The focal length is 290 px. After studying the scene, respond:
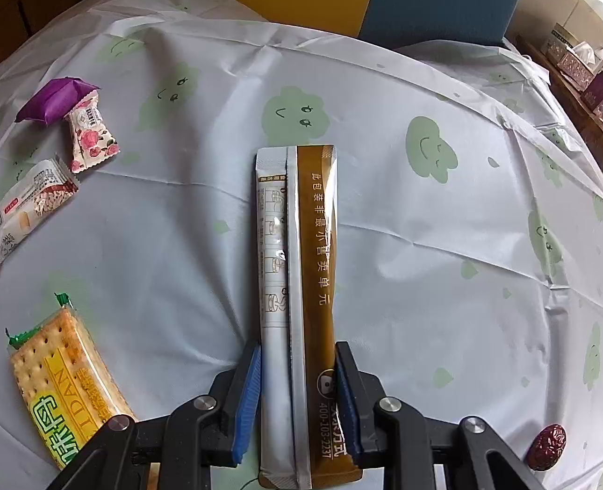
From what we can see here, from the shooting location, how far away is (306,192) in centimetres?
13.1

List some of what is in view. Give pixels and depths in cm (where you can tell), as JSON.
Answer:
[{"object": "white bar wrapper", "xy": [23, 213]}, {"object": "rose-print candy", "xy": [90, 133], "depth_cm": 13.8}, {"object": "cracker pack", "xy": [55, 381]}, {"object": "purple packet", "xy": [55, 101]}, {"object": "red date", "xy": [547, 445]}, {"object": "tablecloth", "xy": [443, 274], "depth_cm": 14.4}]

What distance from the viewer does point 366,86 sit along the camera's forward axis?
0.20 metres

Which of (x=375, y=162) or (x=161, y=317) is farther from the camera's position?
(x=375, y=162)

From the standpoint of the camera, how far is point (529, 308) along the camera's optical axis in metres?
0.14

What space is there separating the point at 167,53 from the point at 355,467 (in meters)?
0.31

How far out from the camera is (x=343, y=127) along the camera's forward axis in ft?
0.59

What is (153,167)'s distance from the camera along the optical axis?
0.14 m

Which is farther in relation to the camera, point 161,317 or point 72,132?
point 72,132

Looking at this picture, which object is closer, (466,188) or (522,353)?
(522,353)

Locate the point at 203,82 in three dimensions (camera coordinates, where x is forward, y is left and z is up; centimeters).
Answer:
(17.5, 6.9, 11.9)

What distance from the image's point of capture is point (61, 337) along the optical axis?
0.08 metres

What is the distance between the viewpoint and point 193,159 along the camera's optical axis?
0.486ft

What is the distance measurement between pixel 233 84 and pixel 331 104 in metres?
0.07

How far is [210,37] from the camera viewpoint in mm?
209

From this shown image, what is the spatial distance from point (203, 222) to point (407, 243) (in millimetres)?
107

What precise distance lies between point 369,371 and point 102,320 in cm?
12.7

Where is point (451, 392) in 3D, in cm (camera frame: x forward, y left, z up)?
(11.7, -7.7, -7.3)
